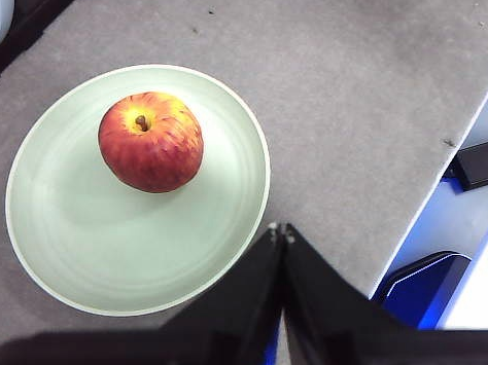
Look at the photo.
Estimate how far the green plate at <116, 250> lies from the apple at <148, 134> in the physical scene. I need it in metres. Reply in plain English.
A string stretched from the apple at <148, 134> to the green plate at <116, 250> would measure 0.110 m.
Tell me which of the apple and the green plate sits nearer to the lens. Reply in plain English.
Looking at the apple and the green plate, what sits nearer the lens is the apple.
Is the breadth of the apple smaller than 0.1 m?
Yes.
